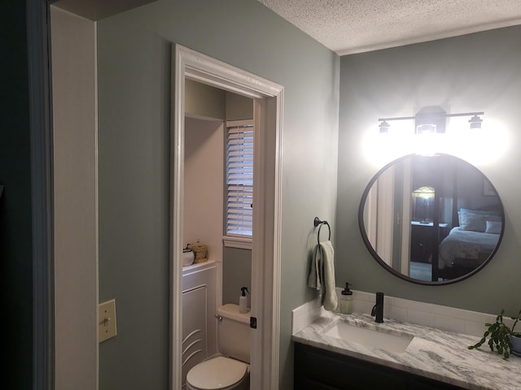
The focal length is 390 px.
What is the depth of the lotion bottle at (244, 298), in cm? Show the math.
Endpoints: (244, 286), (244, 313)
Physical span ≈ 20.6 cm
Apparent span = 313 − 286 = 27 px
Distance = focal length × physical span / apparent span = 390 × 20.6 / 27 = 297.6 cm
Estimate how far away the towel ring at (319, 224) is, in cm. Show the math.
Endpoints: (314, 218), (319, 241)
Physical span ≈ 14.6 cm
Apparent span = √((319 − 314)² + (241 − 218)²) = 24 px
Distance = focal length × physical span / apparent span = 390 × 14.6 / 24 = 237.2 cm
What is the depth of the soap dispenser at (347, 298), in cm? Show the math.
Endpoints: (346, 282), (346, 314)
Physical span ≈ 20.8 cm
Apparent span = 314 − 282 = 32 px
Distance = focal length × physical span / apparent span = 390 × 20.8 / 32 = 253.5 cm
